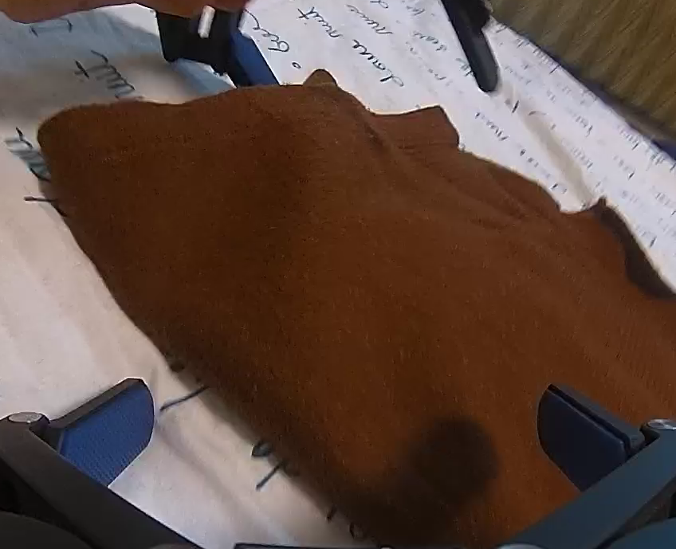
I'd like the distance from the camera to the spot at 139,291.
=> It's about 166 millimetres away.
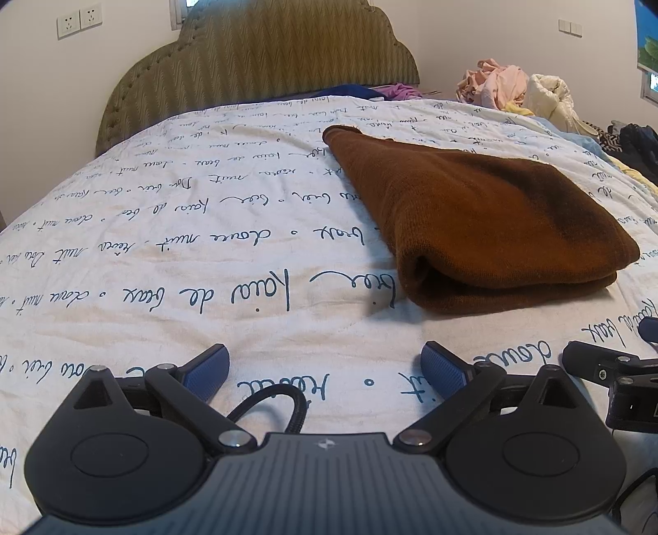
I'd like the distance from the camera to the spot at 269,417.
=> It's about 119 millimetres away.
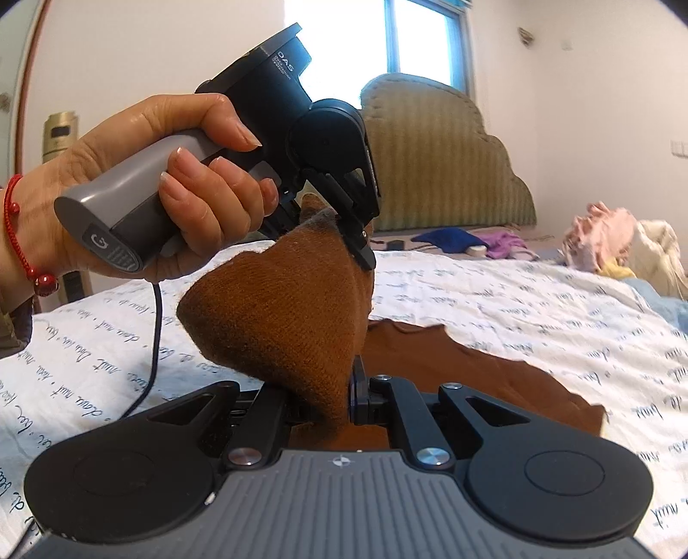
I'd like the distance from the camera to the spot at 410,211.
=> It's about 1429 millimetres away.
